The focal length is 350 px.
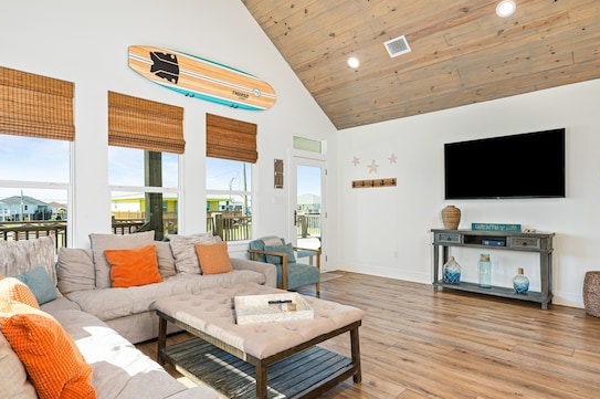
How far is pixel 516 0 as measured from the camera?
3.45m

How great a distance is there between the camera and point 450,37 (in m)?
4.05

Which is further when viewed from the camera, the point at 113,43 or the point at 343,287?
the point at 343,287

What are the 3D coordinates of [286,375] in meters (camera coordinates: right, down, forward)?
(-0.08, 1.12, 2.20)

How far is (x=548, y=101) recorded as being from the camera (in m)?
4.25

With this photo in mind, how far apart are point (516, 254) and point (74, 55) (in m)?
5.50

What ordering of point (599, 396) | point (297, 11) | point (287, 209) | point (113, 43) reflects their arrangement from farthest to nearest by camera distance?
point (287, 209)
point (297, 11)
point (113, 43)
point (599, 396)

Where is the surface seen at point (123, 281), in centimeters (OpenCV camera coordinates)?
(-157, 73, 315)

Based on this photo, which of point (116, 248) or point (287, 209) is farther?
point (287, 209)

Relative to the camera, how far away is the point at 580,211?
4.00 meters

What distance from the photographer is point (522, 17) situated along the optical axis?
3571mm

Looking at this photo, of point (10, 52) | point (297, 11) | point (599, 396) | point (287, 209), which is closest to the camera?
point (599, 396)

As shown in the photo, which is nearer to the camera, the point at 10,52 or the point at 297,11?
the point at 10,52

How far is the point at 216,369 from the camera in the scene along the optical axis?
7.50 ft

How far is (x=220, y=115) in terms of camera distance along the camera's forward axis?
4.72 meters

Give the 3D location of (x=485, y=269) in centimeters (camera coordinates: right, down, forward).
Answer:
(245, 92, 454)

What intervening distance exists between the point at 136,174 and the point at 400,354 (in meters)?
3.32

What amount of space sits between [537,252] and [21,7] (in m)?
5.86

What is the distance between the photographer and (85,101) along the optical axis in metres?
3.58

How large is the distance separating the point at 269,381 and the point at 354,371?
573 mm

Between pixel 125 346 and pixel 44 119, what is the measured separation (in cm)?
255

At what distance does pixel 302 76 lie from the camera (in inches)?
223

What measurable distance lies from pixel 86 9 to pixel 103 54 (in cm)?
42
